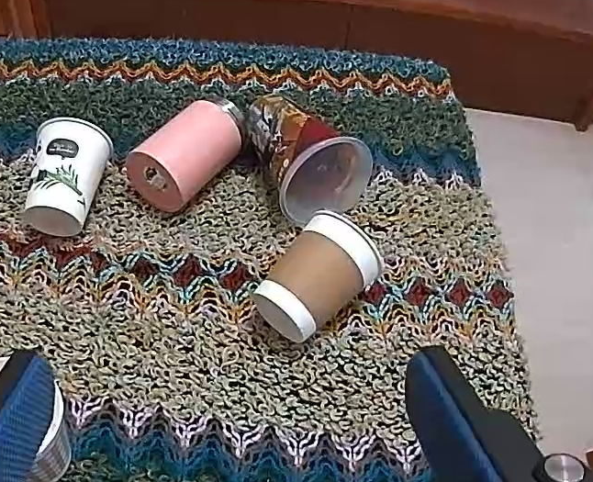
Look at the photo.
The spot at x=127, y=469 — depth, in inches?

14.3 in

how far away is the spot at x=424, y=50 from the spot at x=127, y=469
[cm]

139.1 cm

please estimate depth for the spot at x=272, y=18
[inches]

55.0 in

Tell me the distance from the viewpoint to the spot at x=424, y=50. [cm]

147.8 cm

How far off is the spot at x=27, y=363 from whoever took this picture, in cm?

10.2 cm

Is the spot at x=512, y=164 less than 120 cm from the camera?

no

